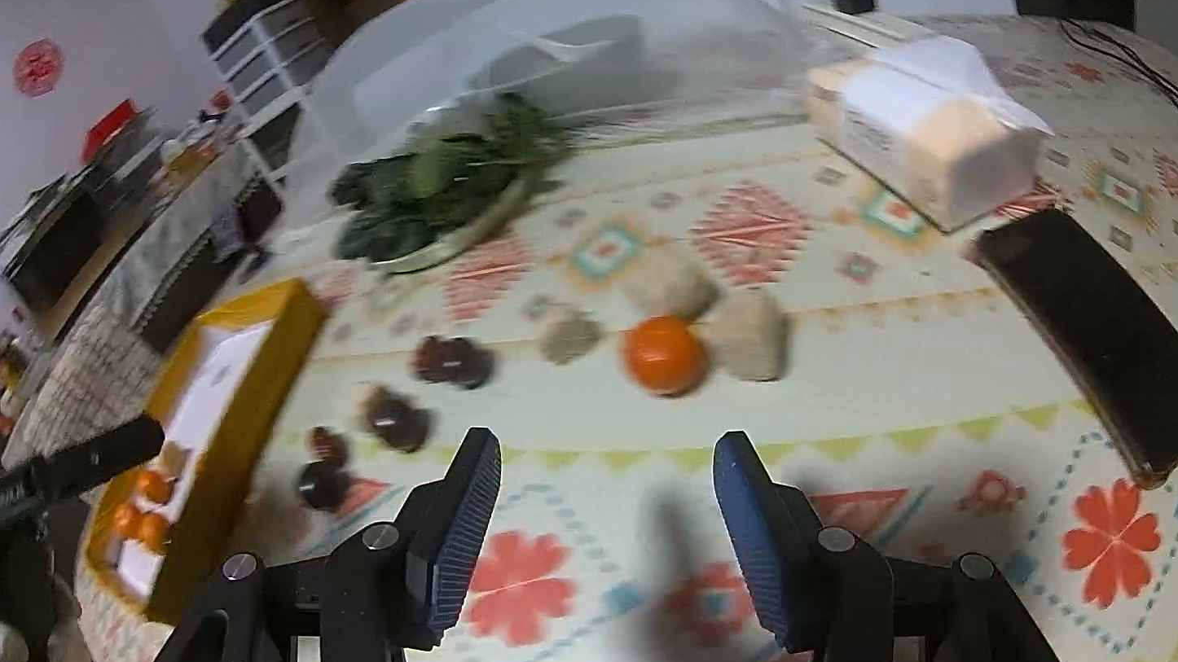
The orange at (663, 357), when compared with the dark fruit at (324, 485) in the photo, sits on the right.
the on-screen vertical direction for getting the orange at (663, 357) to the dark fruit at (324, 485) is down
